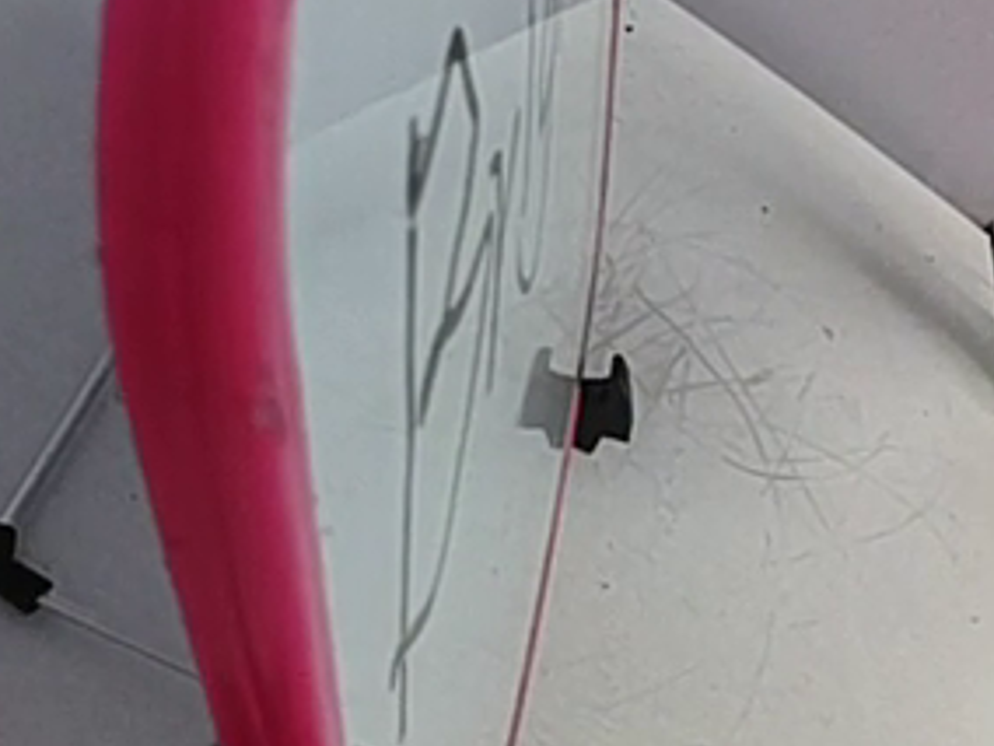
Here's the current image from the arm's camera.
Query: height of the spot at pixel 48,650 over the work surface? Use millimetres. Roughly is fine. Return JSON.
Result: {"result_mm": 0}
